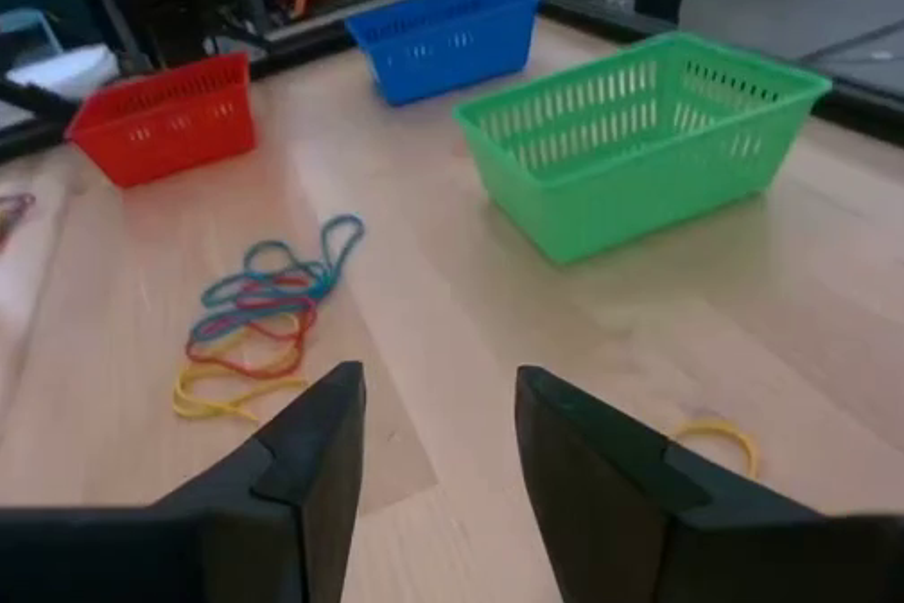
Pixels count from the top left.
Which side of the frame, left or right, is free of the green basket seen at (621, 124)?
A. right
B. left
B
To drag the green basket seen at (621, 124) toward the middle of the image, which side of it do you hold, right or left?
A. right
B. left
B
